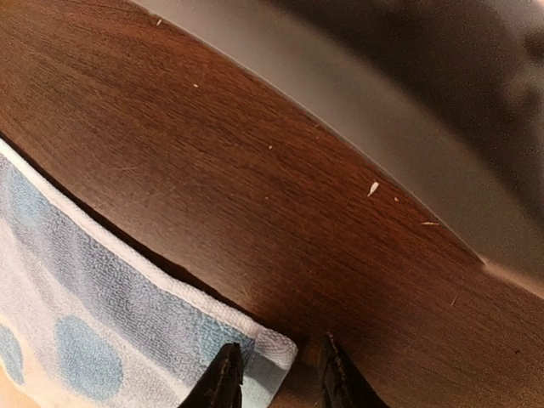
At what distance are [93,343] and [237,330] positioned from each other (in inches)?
3.00

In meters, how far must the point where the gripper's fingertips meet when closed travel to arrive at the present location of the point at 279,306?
0.02

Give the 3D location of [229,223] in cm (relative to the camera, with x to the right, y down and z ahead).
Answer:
(-1.6, 0.7, 9.6)

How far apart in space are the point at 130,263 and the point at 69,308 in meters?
0.05

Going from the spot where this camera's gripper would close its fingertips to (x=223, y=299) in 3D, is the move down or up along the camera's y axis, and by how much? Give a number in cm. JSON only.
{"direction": "up", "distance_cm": 2.0}

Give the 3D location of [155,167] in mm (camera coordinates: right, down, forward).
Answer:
(-45, -13, 99)

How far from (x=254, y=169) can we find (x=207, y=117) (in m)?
0.03

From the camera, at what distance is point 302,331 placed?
0.311ft

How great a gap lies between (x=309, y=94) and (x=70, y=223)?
0.368 ft

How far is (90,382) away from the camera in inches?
4.11

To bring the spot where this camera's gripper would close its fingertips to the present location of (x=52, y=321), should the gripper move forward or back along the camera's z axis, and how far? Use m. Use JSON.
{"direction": "forward", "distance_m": 0.018}

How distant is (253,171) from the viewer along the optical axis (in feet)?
0.31

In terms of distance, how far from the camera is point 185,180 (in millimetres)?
98

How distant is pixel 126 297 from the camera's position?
0.335 feet

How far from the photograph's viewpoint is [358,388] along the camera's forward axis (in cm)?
6.2

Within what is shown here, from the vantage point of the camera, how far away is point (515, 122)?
0.264 ft

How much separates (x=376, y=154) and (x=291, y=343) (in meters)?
0.07

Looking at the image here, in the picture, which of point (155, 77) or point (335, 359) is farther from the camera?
point (155, 77)

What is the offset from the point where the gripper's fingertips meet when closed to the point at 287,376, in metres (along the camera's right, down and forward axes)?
(0.003, 0.011, 0.004)

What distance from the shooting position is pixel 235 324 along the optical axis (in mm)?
97

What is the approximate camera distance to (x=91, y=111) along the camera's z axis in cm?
10.2

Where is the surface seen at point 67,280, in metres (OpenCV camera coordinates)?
(-0.097, 0.037, 0.106)

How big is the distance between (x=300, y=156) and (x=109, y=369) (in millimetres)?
129
